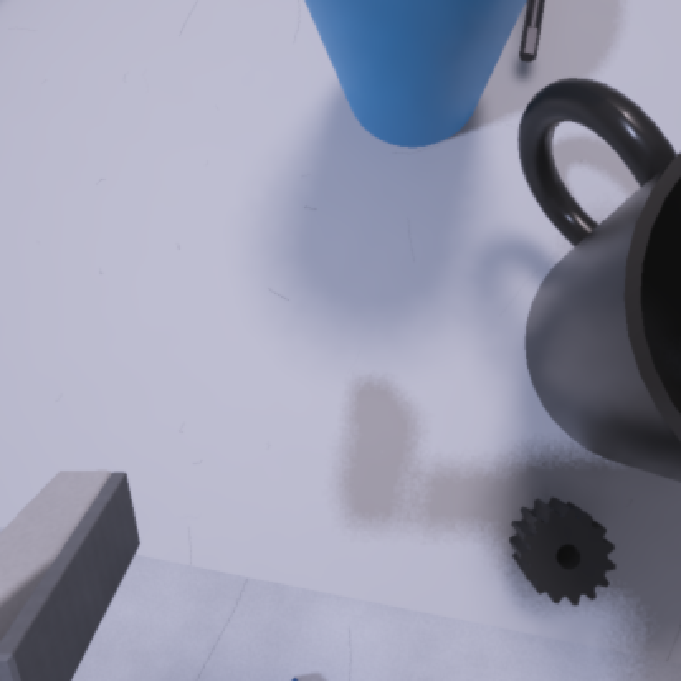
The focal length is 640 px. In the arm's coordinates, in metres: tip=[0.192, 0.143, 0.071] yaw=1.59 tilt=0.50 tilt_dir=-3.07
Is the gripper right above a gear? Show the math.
Gear: at (572, 562)
Spot straight below the gripper: (427, 447)
Error right in the picture ≈ 0.043 m
Error up in the picture ≈ -0.033 m
Picture right, in the arm's axes = (cos(yaw), sin(yaw)) = (cos(1.59), sin(1.59)) = (-0.019, 1.000)
Picture up, in the arm's axes = (-sin(yaw), cos(yaw)) = (-1.000, -0.019)
Move = error right × picture right + error up × picture up = 0.043 × (-0.019, 1.000) + (-0.033) × (-1.000, -0.019) = (0.032, 0.044) m
Goal = tip + move = (0.192, 0.143) + (0.032, 0.044) = (0.224, 0.187) m
Distance to move = √(0.032² + 0.044²) = 0.054 m
Lined up (within 0.02 m)? 0.054 ≥ 0.02, so no
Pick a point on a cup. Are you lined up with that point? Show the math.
Cup: at (415, 17)
Spot straight below the gripper: (427, 447)
Error right in the picture ≈ -0.003 m
Error up in the picture ≈ 0.099 m
Picture right, in the arm's axes = (cos(yaw), sin(yaw)) = (cos(1.59), sin(1.59)) = (-0.019, 1.000)
Picture up, in the arm's axes = (-sin(yaw), cos(yaw)) = (-1.000, -0.019)
Move = error right × picture right + error up × picture up = -0.003 × (-0.019, 1.000) + 0.099 × (-1.000, -0.019) = (-0.099, -0.005) m
Goal = tip + move = (0.192, 0.143) + (-0.099, -0.005) = (0.093, 0.138) m
Distance to move = √((-0.099)² + (-0.005)²) = 0.099 m
Lined up (within 0.02 m)? 0.099 ≥ 0.02, so no
